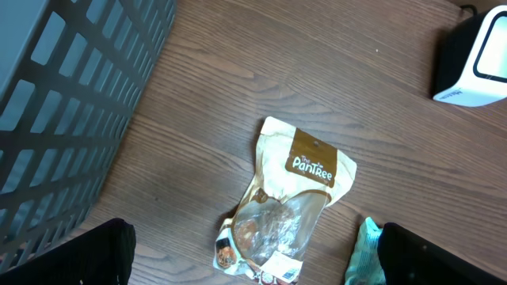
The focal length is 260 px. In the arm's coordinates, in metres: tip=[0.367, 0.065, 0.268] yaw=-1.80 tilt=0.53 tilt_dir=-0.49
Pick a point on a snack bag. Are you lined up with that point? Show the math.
Snack bag: pixel (305, 171)
Where the gripper would land: (224, 176)
Offset right in the picture ≈ 0.101 m
Offset up in the picture ≈ 0.011 m
Picture right, in the arm's axes = (cos(yaw), sin(yaw)) = (cos(-1.80), sin(-1.80)) = (-0.227, -0.974)
Picture up, in the arm's axes = (-sin(yaw), cos(yaw)) = (0.974, -0.227)
Move = offset right × picture right + offset up × picture up = 0.101 × (-0.227, -0.974) + 0.011 × (0.974, -0.227) = (-0.012, -0.101) m
Target = tip + move = (0.367, 0.065) + (-0.012, -0.101) = (0.355, -0.036) m
Length of the move = √((-0.012)² + (-0.101)²) = 0.102 m
Lined up (within 0.02 m)? 0.102 ≥ 0.02, so no
